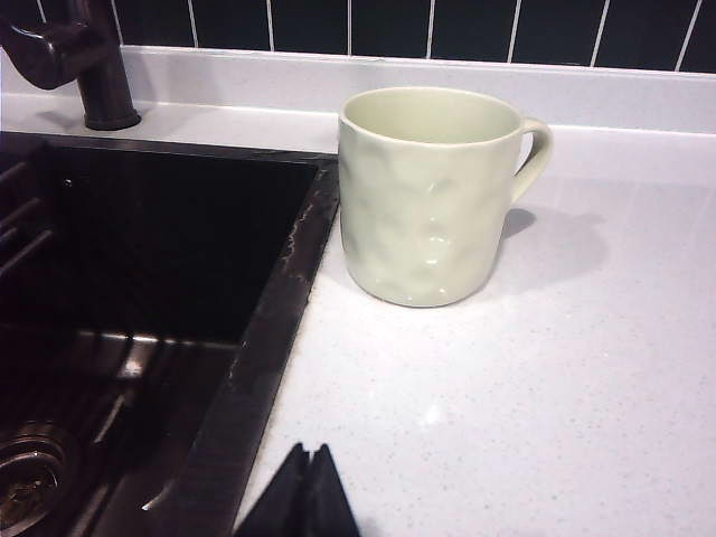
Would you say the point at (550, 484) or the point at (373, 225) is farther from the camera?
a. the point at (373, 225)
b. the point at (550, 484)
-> a.
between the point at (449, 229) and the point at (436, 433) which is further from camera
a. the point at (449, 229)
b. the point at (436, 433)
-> a.
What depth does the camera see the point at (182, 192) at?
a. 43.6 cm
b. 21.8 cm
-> a.
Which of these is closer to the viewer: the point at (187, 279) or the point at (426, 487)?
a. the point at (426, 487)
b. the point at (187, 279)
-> a.
